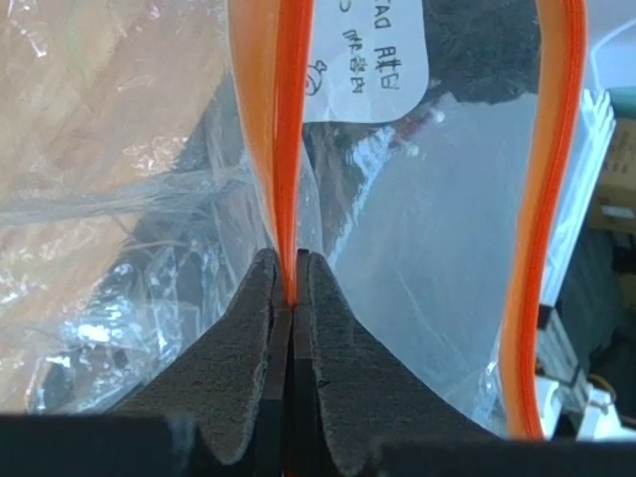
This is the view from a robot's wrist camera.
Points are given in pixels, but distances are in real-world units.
Query: Measure how far pixel (x=310, y=360) and pixel (x=589, y=141) are from each other. No need to be exact. Tell me briefly.
Result: ~0.94 m
Query: Please compare pixel (x=589, y=141) and pixel (x=65, y=149) and say which is nearer to the camera. Tell me briefly.
Result: Pixel (x=65, y=149), it seems.
Query: distance pixel (x=631, y=362) and pixel (x=70, y=4)
No need to be exact. Tell me briefly.
Result: It's about 3.01 m.
Query: I'd like to know the distance between pixel (x=106, y=288) and pixel (x=260, y=296). No need to be exact. Tell me briefly.
Result: About 0.27 m apart.
Query: Say the depth of pixel (x=631, y=362). No need to be exact. Tell me briefly.
Result: It's roughly 3.00 m from the lens.
Query: How far into the scene is pixel (x=310, y=360), counting from the camera? No need to be exact. Tell me briefly.
Result: About 0.09 m.
Query: Estimate how far from the lens pixel (x=260, y=296) is. No need to be exact. Tell me briefly.
Result: Depth: 0.12 m.
Query: depth from camera for pixel (x=70, y=4)
No need to be exact. Tell me briefly.
Result: That's 0.32 m.
